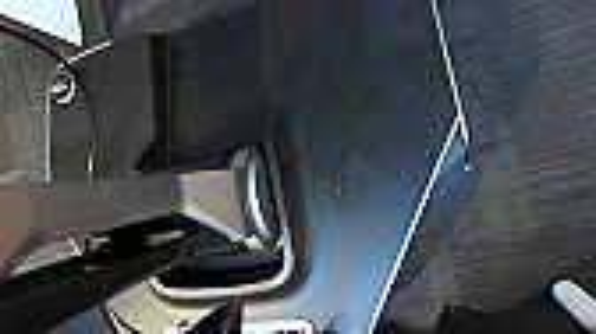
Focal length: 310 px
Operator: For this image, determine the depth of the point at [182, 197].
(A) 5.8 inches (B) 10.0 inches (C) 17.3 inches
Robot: B
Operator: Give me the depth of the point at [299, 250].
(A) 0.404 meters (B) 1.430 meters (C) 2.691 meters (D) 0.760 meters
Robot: A
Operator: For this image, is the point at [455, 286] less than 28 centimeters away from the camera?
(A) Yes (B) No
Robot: B
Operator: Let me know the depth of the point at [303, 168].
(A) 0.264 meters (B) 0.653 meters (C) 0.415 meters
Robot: C
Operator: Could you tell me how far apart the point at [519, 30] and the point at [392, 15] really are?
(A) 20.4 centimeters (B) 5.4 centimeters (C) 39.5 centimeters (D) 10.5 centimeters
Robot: C
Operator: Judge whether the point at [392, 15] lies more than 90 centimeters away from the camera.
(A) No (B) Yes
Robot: A
